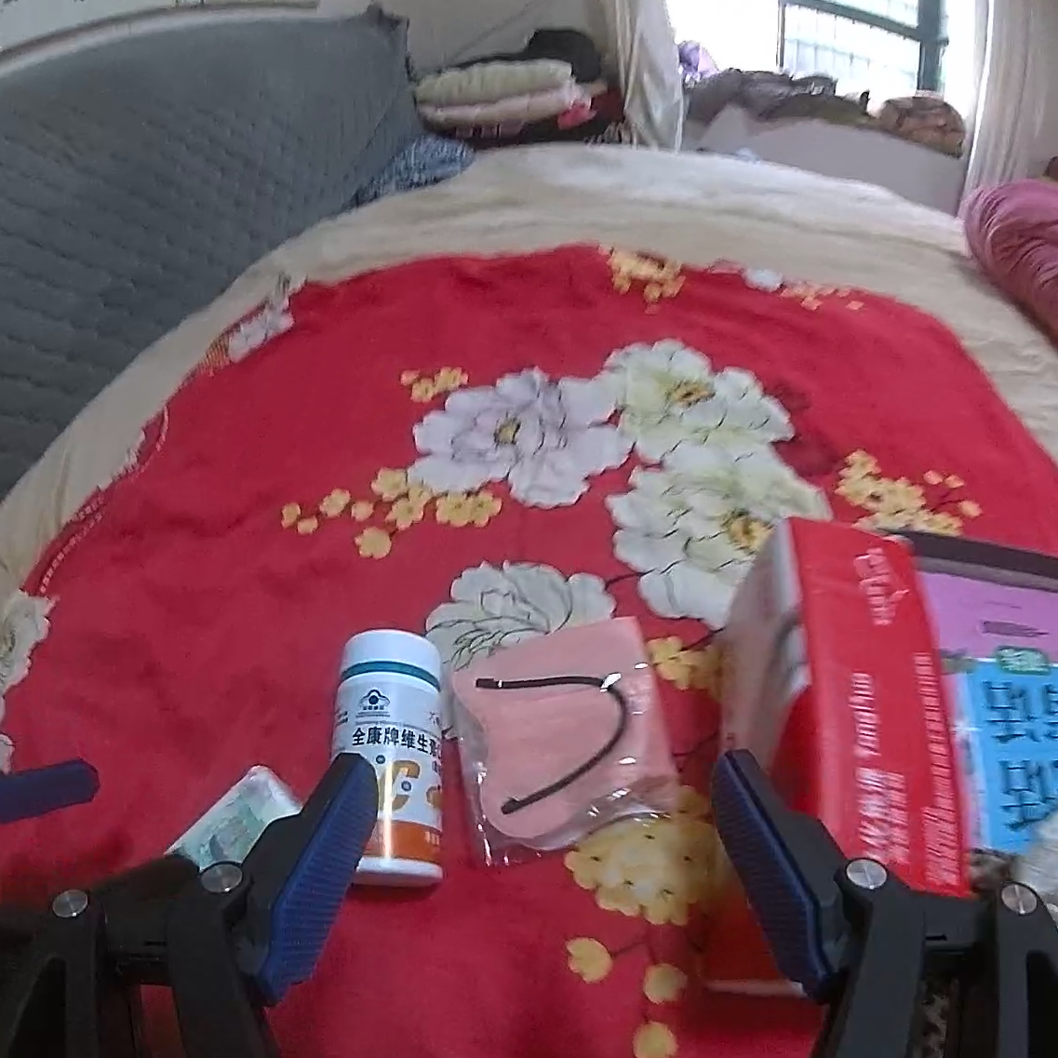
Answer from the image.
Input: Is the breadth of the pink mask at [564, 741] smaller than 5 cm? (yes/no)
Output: No
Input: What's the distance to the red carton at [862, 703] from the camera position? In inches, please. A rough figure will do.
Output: 7 in
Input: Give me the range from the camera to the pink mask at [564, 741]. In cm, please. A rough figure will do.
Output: 24 cm
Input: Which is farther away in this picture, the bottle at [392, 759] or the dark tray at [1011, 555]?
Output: The dark tray
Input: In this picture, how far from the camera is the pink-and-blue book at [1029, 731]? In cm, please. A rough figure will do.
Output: 23 cm
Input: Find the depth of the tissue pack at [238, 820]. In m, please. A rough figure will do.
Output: 0.21 m
